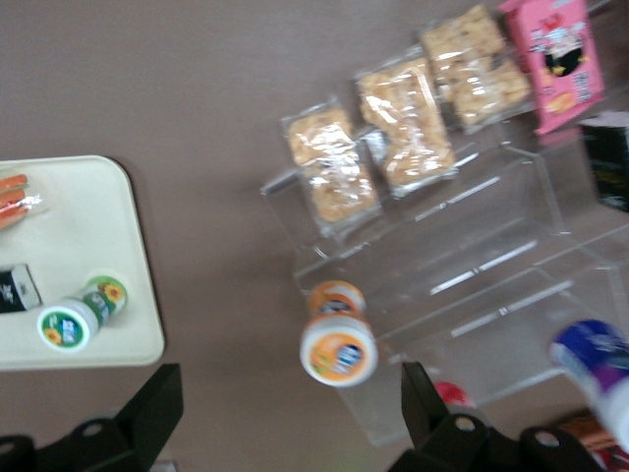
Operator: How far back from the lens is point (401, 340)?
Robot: 45.7 centimetres
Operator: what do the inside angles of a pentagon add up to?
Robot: 540 degrees
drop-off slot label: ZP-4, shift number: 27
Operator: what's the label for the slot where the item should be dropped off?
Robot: the drop-off slot label is ZP-4.
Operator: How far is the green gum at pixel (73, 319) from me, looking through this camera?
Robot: 39.2 centimetres
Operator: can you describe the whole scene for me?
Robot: a gripper's black fingers reach in from the bottom over a greyish-brown surface. there's a white tray with a few small items on the left and a clear compartment rack on the right. packaged snacks sit along the top of the rack, with a few small containers around it.
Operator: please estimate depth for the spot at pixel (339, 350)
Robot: 28.3 centimetres
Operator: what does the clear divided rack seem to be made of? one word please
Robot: plastic
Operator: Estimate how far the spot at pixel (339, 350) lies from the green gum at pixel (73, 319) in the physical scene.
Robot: 29.3 centimetres
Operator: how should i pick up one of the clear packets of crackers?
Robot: grip it gently by the edges so the pieces inside don't get crushed.
